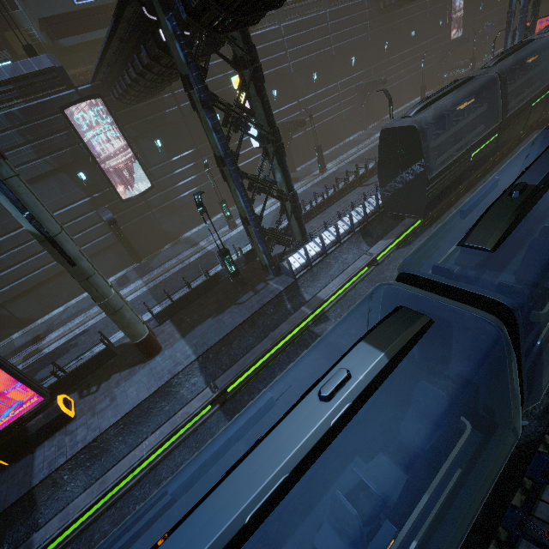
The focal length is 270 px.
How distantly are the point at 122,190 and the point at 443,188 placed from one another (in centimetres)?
2173

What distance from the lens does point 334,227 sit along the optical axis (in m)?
15.2

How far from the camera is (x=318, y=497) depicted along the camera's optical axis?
14.3 ft

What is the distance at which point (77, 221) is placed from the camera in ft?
65.5

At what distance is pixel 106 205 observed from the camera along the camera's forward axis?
20.8 m

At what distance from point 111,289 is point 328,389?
11.2 metres

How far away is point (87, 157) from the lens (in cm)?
1916

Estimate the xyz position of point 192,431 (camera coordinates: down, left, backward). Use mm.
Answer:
(5990, 3117, -10445)

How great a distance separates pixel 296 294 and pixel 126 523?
1054cm

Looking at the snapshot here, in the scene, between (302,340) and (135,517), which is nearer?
(135,517)

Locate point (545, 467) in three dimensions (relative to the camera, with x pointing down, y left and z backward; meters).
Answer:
(4.12, -5.81, -5.88)

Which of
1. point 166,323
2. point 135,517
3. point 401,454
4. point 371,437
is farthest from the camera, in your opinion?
point 166,323

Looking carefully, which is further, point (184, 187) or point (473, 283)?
point (184, 187)

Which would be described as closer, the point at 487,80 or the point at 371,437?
the point at 371,437

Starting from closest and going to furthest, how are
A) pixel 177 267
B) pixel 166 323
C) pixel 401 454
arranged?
pixel 401 454 → pixel 166 323 → pixel 177 267

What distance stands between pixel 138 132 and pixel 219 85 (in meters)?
7.91

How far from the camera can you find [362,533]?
10.8ft

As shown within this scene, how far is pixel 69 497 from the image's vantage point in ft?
32.1

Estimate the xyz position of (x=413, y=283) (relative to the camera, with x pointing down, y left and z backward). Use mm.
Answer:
(176, -2729, -5375)

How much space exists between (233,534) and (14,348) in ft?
75.0

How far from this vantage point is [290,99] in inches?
1076

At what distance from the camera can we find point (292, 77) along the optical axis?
26719 millimetres

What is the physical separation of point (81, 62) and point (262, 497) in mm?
37930
